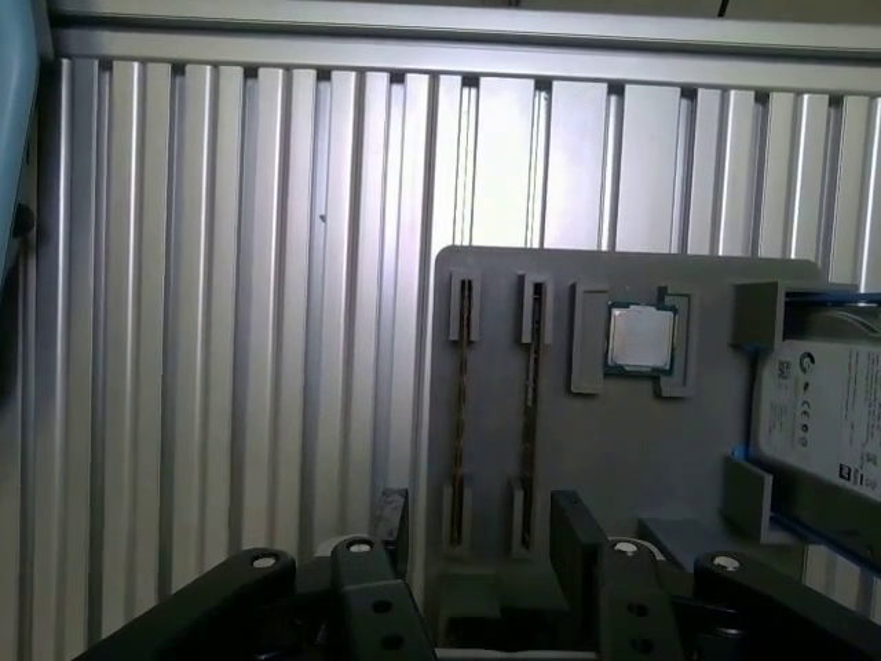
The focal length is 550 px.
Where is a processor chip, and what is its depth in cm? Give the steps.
Location: (640, 340)
Opposite edges: (638, 375), (643, 305)
Size in the image = sqrt((643 - 638)**2 + (375 - 305)**2) = 70 px
True size ~ 3.6 cm
Depth = focal length * true size / size in the image = 550 * 3.6 / 70 = 28.3 cm
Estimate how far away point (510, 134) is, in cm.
29.3
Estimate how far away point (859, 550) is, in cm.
21.4
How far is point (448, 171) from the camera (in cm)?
29.5
